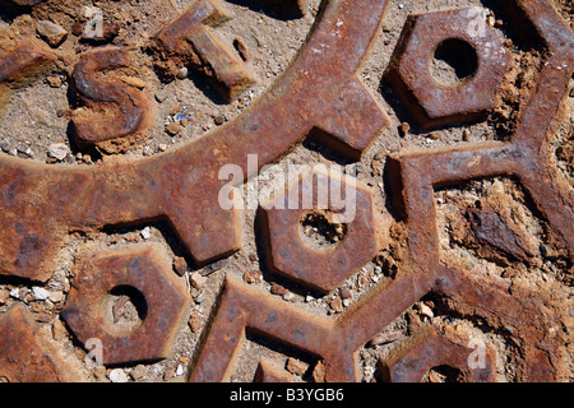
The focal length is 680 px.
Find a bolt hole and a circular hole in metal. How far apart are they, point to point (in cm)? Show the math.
Bolt hole: at (125, 309), depth ~ 25.3 cm
Circular hole in metal: at (454, 63), depth ~ 26.3 cm
Offset in the image plane ~ 15.7 cm
Depth offset = 26.3 - 25.3 = 1.0 cm
Total distance = sqrt(offset in the image plane**2 + depth offset**2) = sqrt(15.7**2 + 1.0**2) = 15.7 cm
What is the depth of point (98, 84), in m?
0.249
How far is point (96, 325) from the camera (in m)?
0.246
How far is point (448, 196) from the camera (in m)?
0.260
